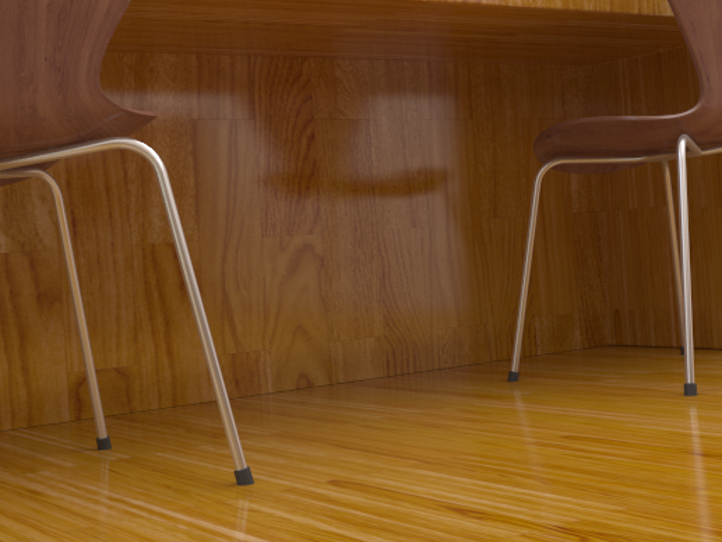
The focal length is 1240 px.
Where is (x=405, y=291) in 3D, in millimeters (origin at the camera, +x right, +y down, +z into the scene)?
(79, 36, 2205)

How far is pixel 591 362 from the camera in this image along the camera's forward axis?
7.19 ft

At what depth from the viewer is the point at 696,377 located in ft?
6.16

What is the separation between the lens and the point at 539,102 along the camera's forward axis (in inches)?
94.4

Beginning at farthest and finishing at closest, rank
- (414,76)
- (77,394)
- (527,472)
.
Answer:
(414,76), (77,394), (527,472)

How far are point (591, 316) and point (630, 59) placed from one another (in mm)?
506

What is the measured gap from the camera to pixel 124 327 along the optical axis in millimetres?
1900

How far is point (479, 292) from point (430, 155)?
0.27 meters

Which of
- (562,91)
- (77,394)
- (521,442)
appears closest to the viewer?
(521,442)

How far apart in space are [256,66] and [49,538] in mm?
1134

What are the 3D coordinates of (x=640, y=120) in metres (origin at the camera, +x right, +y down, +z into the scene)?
(0.40, -0.21, 1.77)

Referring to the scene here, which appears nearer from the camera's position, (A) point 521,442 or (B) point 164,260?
(A) point 521,442

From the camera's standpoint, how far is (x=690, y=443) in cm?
133

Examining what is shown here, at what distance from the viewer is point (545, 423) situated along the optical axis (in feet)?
5.00

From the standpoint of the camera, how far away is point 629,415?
5.08 ft

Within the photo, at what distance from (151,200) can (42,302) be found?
237mm

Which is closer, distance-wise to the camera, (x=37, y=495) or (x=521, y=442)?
(x=37, y=495)

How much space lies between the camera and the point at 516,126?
7.75ft

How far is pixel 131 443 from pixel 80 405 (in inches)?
11.8

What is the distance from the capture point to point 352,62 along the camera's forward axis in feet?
7.06

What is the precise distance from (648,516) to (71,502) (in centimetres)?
56

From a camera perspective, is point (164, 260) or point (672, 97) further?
point (672, 97)

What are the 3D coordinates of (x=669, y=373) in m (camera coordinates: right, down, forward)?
(0.48, 0.16, 1.95)
